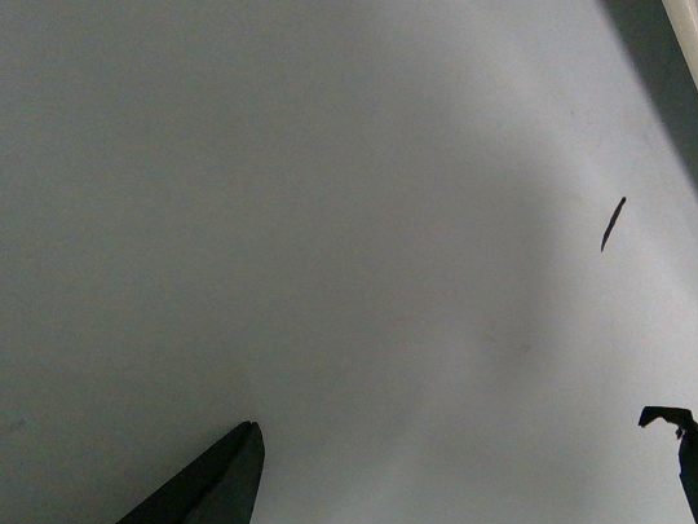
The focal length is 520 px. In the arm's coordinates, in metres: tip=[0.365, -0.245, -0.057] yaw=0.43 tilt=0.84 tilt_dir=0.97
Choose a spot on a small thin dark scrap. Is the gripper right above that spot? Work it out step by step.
Small thin dark scrap: at (618, 207)
Going straight down, the gripper lands at: (370, 396)
Error right in the image: about 0.106 m
Error up in the image: about 0.051 m
Image right, in the arm's axes = (cos(yaw), sin(yaw)) = (cos(0.43), sin(0.43)) = (0.909, 0.417)
Image up, in the arm's axes = (-sin(yaw), cos(yaw)) = (-0.417, 0.909)
Move = error right * image right + error up * image up = 0.106 * (0.909, 0.417) + 0.051 * (-0.417, 0.909) = (0.075, 0.091) m
Target = tip + move = (0.365, -0.245) + (0.075, 0.091) = (0.440, -0.154) m
Length of the move = sqrt(0.075^2 + 0.091^2) = 0.118 m
Lined up (within 0.02 m)? 0.118 >= 0.02, so no
